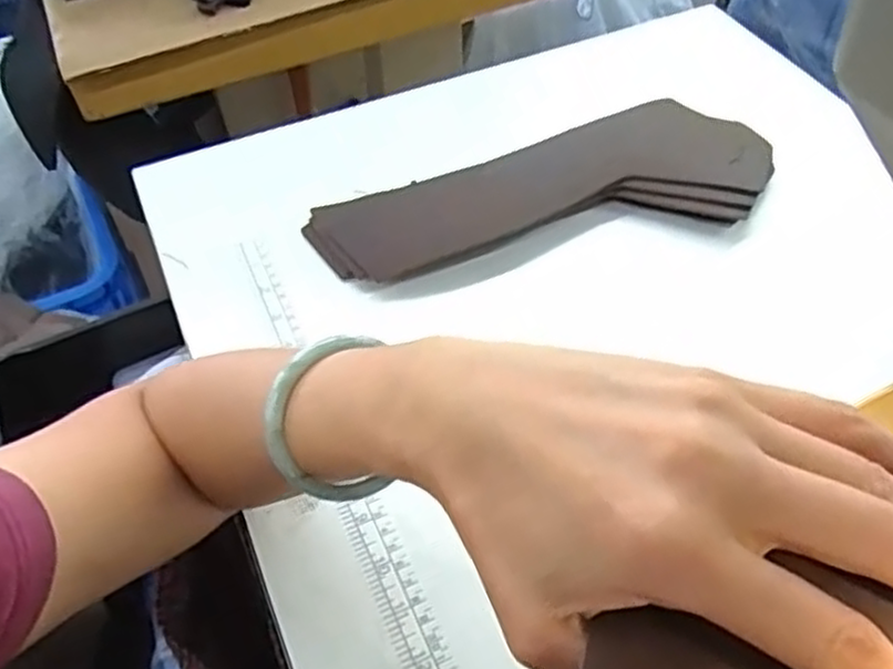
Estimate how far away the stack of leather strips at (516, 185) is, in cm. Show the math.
Edges: (301, 230), (771, 147)
Actual size ≈ 33.2 cm
Size in pixels = √((771 - 301)² + (230 - 147)²) = 477 px
Focal length ≈ 770 px
Depth = focal length × actual size / size in pixels = 770 × 33.2 / 477 = 53.6 cm
